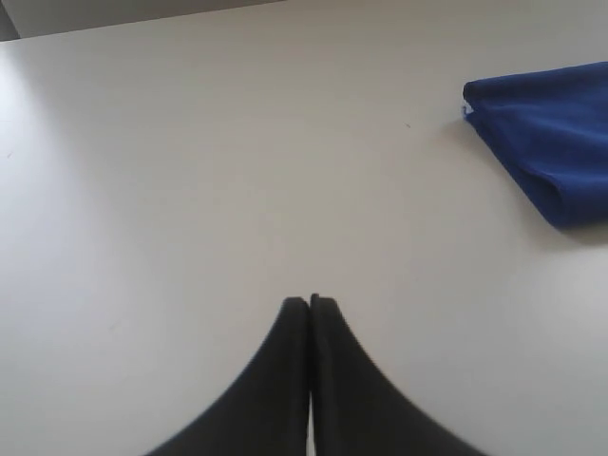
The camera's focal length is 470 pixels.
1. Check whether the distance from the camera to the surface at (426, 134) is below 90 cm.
yes
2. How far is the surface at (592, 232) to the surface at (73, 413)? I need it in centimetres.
approx. 31.0 cm
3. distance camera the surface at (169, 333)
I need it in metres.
approx. 0.265 m
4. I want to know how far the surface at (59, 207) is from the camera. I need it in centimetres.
approx. 36.4 cm
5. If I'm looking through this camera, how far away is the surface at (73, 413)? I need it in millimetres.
approx. 234 mm
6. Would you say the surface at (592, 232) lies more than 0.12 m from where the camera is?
yes
